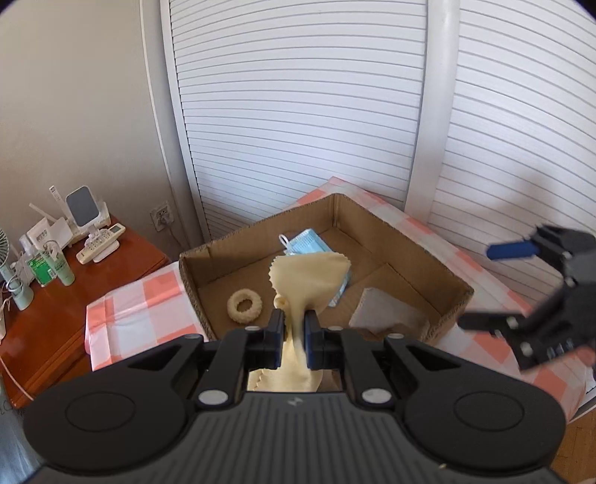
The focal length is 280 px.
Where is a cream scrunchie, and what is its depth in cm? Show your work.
Location: (247, 316)
Edges: (231, 318), (257, 293)
Size in the image = sqrt((257 - 231)**2 + (318 - 293)**2) = 36 px
Real size ~ 4.3 cm
Distance from the camera = focal length * real size / size in the image = 280 * 4.3 / 36 = 33.4 cm
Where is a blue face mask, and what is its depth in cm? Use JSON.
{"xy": [307, 242], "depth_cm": 31.4}
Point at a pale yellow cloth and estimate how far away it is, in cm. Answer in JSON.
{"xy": [305, 281], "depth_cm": 15.4}
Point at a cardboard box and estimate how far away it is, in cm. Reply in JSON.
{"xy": [390, 263], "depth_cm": 36.8}
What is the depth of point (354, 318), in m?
0.294
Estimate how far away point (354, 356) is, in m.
0.080
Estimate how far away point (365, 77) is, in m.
0.425
